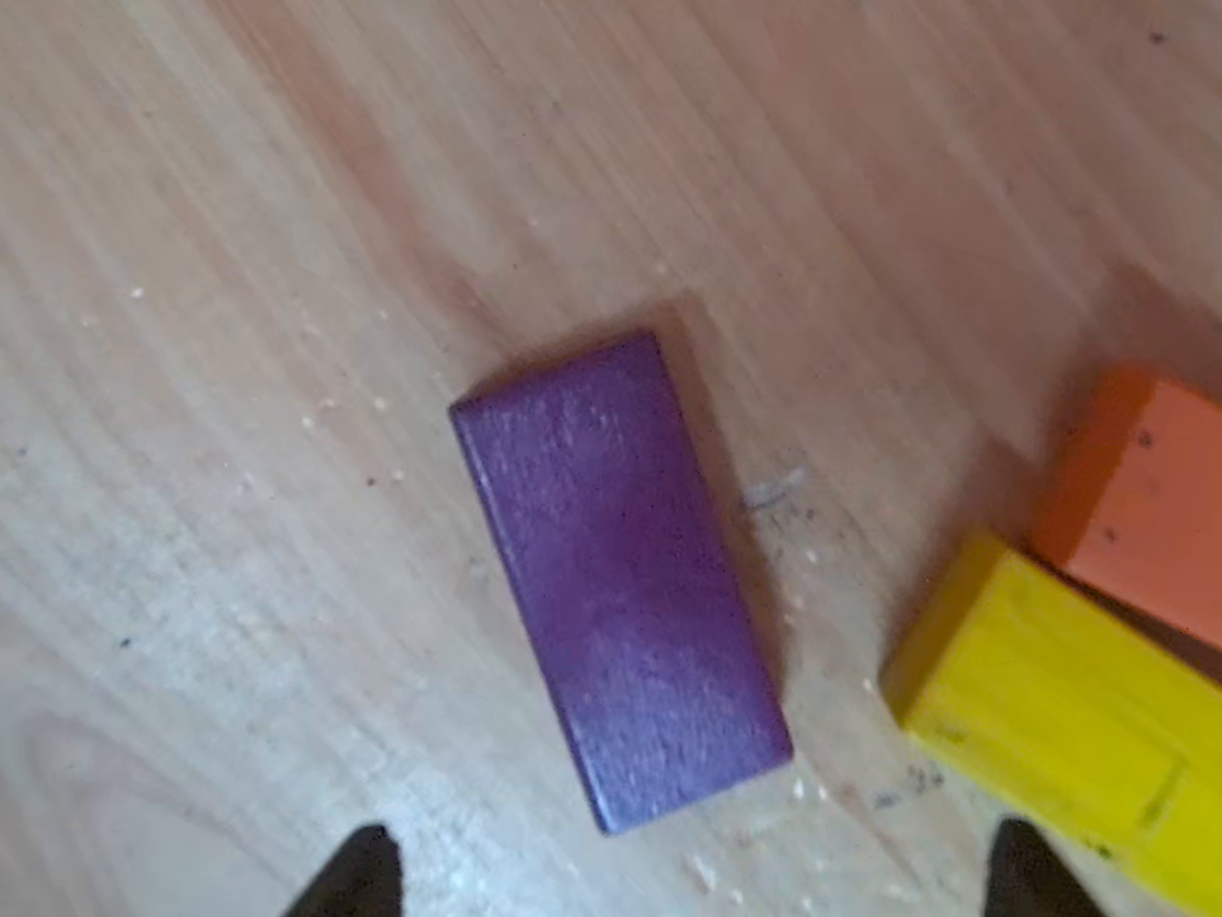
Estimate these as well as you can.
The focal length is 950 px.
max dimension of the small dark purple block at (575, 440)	2.3 inches.
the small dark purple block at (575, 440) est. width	1.1 inches.
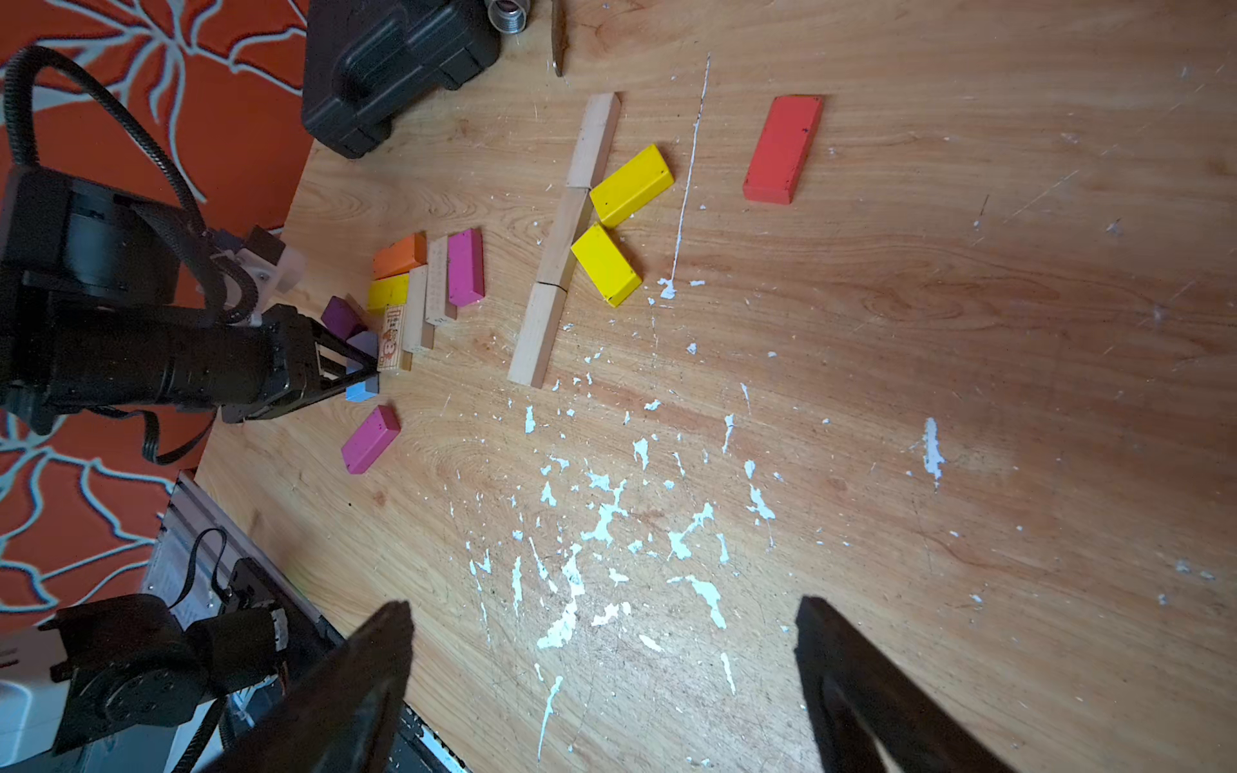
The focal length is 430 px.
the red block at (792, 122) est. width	1.2 inches.
